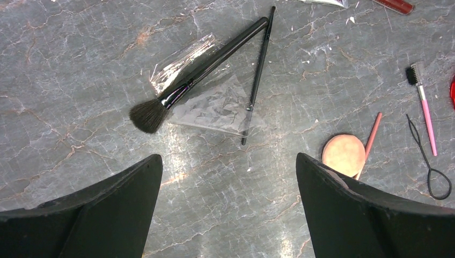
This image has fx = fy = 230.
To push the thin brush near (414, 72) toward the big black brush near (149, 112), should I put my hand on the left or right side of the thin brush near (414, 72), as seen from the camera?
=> Right
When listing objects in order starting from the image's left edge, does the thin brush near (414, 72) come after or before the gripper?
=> After
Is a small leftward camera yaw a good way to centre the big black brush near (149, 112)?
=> Yes
